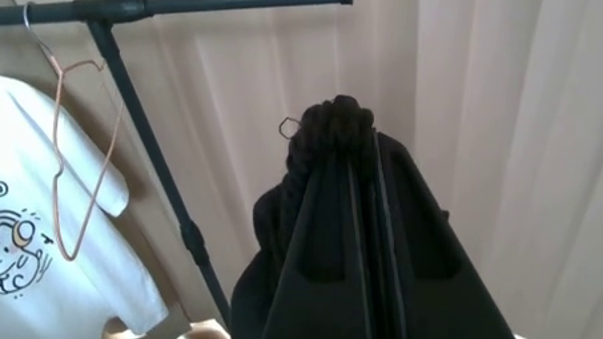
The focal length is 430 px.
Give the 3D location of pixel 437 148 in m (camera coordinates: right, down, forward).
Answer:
(0.280, -0.044, 0.877)

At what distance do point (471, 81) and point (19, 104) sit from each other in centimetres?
80.4

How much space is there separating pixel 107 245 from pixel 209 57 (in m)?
0.519

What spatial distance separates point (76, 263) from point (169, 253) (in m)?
0.280

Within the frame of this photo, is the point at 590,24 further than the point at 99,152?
No

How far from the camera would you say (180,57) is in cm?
83.1

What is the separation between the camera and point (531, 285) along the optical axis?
115.6 cm

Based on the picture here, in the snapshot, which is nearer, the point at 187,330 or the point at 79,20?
the point at 79,20

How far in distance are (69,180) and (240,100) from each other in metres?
0.380

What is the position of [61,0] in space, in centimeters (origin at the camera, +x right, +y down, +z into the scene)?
(-42.7, -30.3, 79.3)

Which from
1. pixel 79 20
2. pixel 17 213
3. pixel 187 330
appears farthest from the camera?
pixel 187 330

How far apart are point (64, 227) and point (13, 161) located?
18.2 cm

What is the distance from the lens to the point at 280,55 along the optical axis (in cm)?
81.2

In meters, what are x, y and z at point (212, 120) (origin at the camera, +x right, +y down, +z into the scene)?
(-0.178, -0.099, 0.883)

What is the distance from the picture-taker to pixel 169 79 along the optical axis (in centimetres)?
88.4

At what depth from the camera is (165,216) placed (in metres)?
1.151

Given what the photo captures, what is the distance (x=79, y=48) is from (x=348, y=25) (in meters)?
0.533

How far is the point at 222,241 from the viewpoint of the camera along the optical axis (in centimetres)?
119.3

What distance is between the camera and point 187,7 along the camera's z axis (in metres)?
0.474

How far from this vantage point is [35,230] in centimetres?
94.1

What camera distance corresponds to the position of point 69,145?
0.861 m

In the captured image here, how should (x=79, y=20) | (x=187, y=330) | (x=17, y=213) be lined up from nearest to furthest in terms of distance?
(x=79, y=20)
(x=17, y=213)
(x=187, y=330)

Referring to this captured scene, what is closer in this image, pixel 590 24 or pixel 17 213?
pixel 590 24
